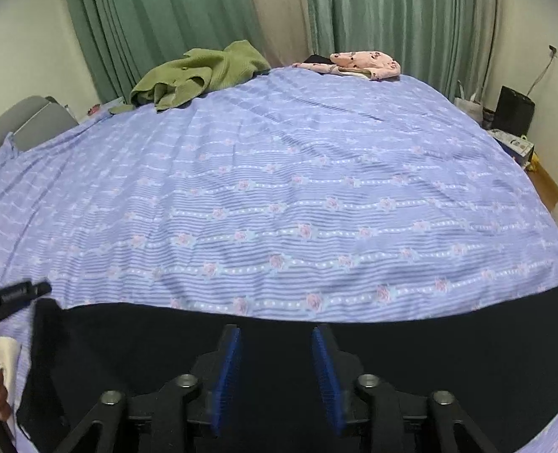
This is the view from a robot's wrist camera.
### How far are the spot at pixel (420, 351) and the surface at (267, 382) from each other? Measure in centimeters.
Approximately 16.8 centimeters

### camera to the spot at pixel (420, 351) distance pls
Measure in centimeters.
Approximately 22.6 centimeters

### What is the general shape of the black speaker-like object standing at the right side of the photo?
It is boxy, like an upright block.

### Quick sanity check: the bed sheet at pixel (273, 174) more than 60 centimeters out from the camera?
No

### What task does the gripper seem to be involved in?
It seems to be handling or folding clothes, with a black piece of fabric spread out in front of it.

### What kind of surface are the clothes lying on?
They are lying on a bed covered with a patterned sheet.

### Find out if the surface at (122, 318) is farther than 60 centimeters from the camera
No

